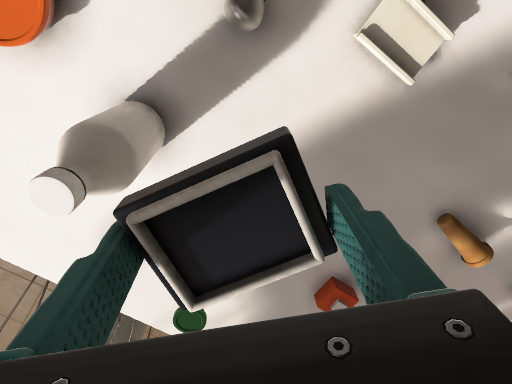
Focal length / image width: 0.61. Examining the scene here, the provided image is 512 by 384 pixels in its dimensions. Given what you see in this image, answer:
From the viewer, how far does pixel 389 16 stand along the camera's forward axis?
0.362m

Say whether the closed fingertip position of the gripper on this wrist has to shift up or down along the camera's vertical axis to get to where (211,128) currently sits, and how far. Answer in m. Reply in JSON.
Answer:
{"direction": "up", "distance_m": 0.097}

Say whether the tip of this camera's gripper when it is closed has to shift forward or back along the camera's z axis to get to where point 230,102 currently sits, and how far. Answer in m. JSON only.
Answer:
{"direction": "forward", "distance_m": 0.259}

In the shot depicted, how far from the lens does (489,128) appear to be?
17.33 inches

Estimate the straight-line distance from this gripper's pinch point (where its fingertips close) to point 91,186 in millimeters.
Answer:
167

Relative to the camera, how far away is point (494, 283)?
1.823 ft

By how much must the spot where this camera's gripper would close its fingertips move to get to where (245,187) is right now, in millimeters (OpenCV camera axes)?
(7, -15, -24)

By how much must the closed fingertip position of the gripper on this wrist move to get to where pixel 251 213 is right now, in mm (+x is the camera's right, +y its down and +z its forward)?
(9, -4, -19)

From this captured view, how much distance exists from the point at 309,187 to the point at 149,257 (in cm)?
7.5

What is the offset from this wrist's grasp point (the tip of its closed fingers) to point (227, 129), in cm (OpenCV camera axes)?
(-2.7, -9.6, 27.3)

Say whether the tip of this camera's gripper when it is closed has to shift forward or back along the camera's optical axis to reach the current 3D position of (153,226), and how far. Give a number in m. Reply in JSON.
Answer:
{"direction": "back", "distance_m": 0.018}

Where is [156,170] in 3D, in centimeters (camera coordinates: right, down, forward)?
(-13.8, -3.0, 44.4)

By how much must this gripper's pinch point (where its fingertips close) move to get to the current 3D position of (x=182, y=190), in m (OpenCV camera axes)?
(-0.018, -0.014, -0.027)

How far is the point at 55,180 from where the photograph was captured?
22.3cm

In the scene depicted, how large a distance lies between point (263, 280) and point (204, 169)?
5.5cm

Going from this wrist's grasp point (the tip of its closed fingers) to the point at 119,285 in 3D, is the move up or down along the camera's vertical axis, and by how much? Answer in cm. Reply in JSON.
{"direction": "down", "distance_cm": 2.3}

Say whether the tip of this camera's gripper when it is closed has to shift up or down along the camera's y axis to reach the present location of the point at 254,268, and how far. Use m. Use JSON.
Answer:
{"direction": "down", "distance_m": 0.021}

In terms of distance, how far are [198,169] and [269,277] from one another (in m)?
0.055

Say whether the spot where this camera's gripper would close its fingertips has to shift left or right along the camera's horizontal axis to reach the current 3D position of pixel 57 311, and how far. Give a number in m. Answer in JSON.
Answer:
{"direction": "left", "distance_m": 0.048}

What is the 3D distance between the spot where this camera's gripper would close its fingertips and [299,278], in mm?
411
